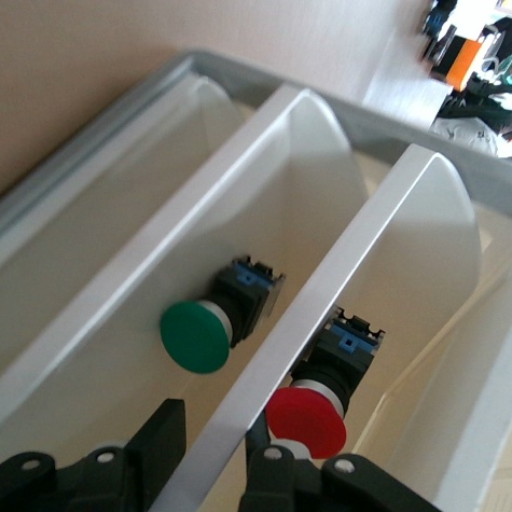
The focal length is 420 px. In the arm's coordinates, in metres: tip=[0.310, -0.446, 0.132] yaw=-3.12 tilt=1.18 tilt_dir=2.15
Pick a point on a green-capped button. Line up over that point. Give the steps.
Green-capped button: pixel (194, 334)
Where the gripper would land: (122, 349)
Offset right in the image ≈ 0.028 m
Offset up in the image ≈ -0.014 m (measured in the arm's xy plane; from this camera angle, the point appears above the landing spot)
Image right, in the arm's axes = (cos(yaw), sin(yaw)) = (cos(-3.12), sin(-3.12)) = (-1.000, -0.022)
Image up, in the arm's axes = (-sin(yaw), cos(yaw)) = (0.022, -1.000)
Move = offset right × image right + offset up × image up = 0.028 × (-1.000, -0.022) + (-0.014) × (0.022, -1.000) = (-0.028, 0.013) m
Goal = tip + move = (0.310, -0.446) + (-0.028, 0.013) = (0.282, -0.433) m
Distance to move = √((-0.028)² + 0.013²) = 0.031 m
Already lined up (within 0.02 m)? 0.031 ≥ 0.02, so no
